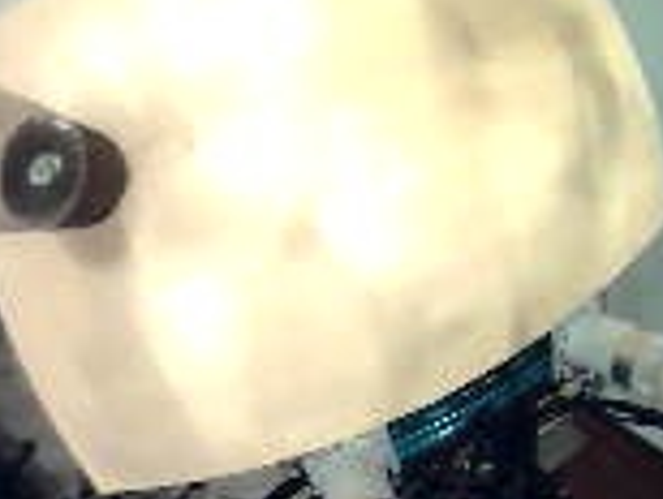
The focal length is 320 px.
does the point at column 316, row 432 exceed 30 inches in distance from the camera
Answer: no
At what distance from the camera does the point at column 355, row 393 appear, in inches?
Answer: Around 15.8 inches.
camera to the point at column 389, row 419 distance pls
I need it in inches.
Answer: 16.4 inches from the camera.
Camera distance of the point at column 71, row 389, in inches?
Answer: 13.0 inches from the camera.
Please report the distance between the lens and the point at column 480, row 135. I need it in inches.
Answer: That's 15.4 inches.
